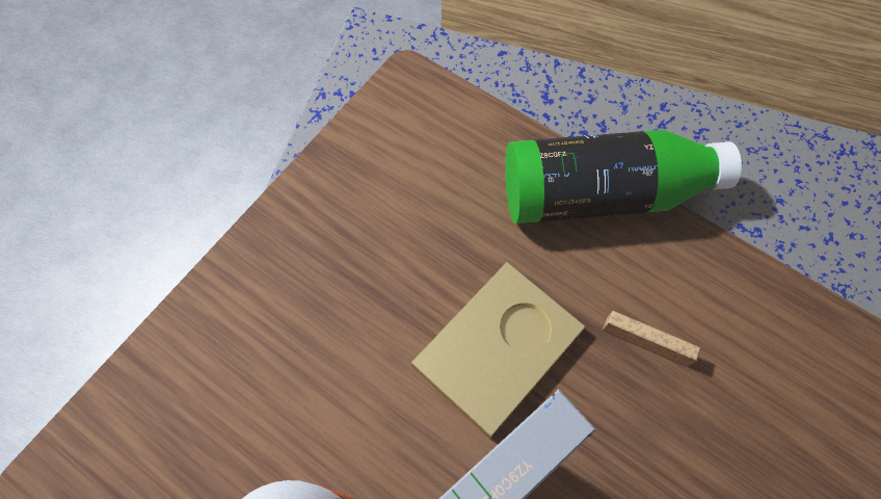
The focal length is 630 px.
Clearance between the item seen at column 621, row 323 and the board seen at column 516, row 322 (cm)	1.3 cm
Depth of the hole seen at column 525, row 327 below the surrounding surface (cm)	0.5 cm
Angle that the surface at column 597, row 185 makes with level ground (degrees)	41 deg
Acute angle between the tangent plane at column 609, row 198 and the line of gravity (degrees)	29 deg
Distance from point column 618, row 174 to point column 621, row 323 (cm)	9.0 cm
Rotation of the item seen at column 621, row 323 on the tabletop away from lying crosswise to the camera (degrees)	25 deg
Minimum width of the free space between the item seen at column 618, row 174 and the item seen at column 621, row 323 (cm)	6.2 cm
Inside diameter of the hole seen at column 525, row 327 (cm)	3.1 cm
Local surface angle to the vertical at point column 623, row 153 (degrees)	90 deg
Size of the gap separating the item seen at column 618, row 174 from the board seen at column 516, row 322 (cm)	2.5 cm
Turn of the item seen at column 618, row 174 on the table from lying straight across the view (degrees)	5 deg
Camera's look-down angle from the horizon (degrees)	67 deg
